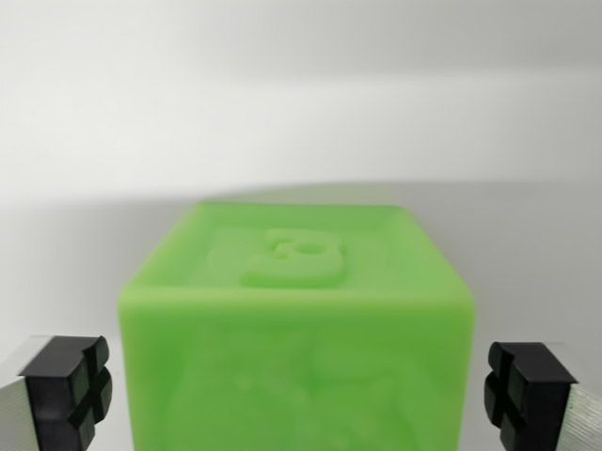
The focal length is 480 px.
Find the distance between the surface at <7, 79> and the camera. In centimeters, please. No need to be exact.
about 11 centimeters
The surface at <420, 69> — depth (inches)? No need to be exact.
about 4 inches
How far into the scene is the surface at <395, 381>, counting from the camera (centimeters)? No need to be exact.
about 8 centimeters
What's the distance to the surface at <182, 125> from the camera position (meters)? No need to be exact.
about 0.11 meters
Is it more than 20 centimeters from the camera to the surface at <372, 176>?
no
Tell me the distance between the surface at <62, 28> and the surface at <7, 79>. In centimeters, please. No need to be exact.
about 2 centimeters
